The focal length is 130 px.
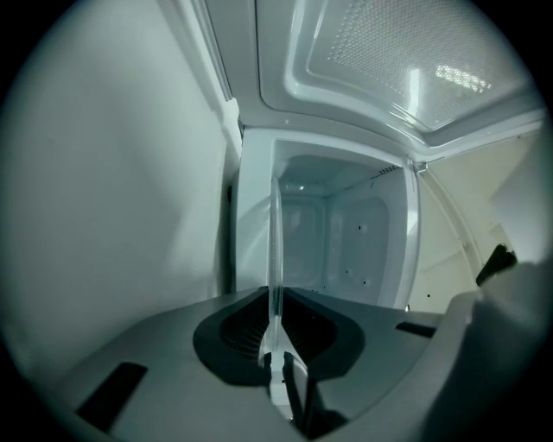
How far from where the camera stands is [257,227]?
0.106 meters

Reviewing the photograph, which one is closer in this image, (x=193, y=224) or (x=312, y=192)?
(x=193, y=224)

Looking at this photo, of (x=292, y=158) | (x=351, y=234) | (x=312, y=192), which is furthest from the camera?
(x=312, y=192)

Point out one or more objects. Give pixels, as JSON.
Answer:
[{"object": "plate", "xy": [275, 246]}]

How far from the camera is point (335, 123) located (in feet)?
0.294

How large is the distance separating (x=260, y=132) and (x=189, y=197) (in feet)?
0.280

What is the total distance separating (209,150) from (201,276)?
0.097 m

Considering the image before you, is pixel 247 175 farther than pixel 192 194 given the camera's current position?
Yes

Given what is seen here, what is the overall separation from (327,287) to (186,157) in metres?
0.395

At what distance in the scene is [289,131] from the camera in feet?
0.350

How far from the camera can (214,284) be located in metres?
0.108

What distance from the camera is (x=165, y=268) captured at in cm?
5.0

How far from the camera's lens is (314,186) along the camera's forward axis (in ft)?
1.057

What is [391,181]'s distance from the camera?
144 mm

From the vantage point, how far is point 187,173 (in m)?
0.065

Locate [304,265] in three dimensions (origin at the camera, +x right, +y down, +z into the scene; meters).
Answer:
(0.081, 0.131, 0.368)

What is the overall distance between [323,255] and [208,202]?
1.144 feet

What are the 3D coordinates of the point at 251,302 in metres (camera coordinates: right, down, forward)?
(-0.017, 0.056, 0.080)
